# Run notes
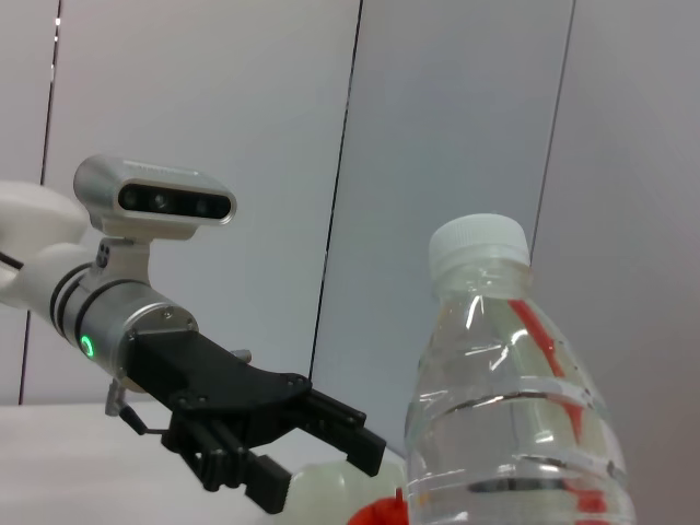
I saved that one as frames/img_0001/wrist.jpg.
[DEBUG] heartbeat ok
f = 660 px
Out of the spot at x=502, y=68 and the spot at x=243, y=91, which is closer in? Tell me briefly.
The spot at x=502, y=68 is in front.
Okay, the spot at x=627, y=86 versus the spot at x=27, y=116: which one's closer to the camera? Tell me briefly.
Pretty sure it's the spot at x=627, y=86.
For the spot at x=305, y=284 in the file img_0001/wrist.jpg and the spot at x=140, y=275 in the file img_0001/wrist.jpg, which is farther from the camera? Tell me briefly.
Looks like the spot at x=305, y=284 in the file img_0001/wrist.jpg.
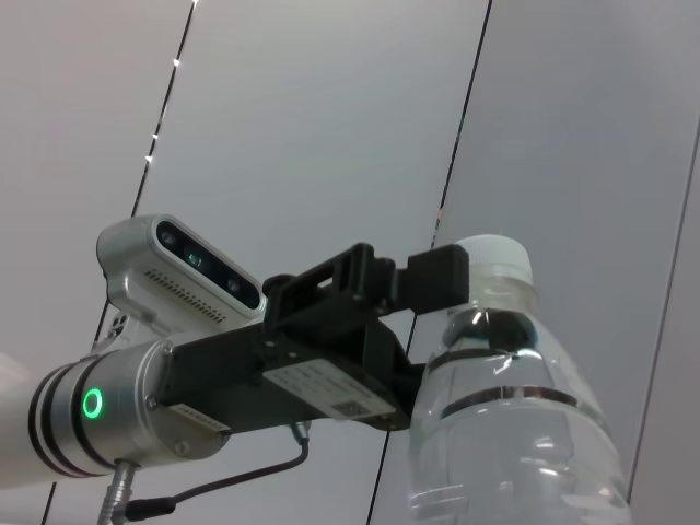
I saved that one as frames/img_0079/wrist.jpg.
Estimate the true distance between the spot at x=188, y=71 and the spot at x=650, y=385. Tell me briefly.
Best guess: 62.4 centimeters.
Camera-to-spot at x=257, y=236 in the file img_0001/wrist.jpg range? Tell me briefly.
I'd estimate 96.6 centimeters.
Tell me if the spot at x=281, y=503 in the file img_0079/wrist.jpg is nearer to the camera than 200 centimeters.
yep
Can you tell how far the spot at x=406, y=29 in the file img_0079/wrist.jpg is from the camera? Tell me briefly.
94.0 centimeters or so.
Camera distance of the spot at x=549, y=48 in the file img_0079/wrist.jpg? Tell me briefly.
Roughly 83.4 centimeters.
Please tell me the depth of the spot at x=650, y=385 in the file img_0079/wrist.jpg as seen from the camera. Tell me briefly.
Roughly 57.7 centimeters from the viewpoint.
